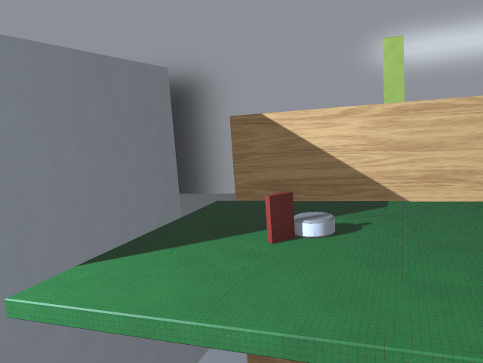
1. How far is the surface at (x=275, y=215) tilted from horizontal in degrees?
90°
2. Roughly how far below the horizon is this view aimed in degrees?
8°
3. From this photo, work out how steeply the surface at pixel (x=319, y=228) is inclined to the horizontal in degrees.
90°
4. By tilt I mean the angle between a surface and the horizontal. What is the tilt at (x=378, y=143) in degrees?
90°
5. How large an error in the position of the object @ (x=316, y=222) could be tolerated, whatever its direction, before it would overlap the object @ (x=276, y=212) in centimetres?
0.7 cm
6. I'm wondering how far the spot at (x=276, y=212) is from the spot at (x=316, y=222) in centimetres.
8.1 cm
